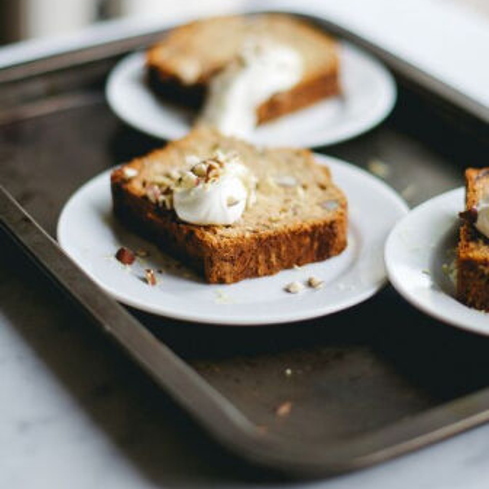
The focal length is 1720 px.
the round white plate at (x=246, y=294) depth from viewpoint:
77.4 centimetres
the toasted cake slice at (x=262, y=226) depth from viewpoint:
79.1 centimetres
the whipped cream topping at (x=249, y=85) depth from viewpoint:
94.0 centimetres
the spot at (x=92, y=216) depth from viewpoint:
83.0 centimetres
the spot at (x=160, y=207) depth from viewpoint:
80.2 centimetres
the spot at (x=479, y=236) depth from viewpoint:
76.9 centimetres
